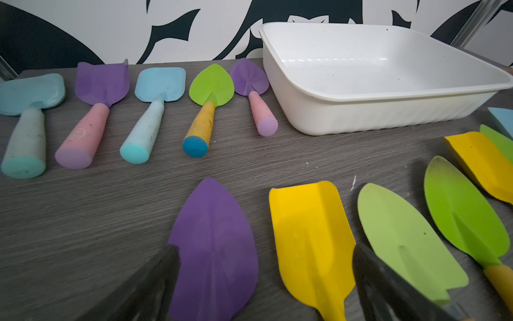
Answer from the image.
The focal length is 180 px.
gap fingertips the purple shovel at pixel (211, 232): 3 inches
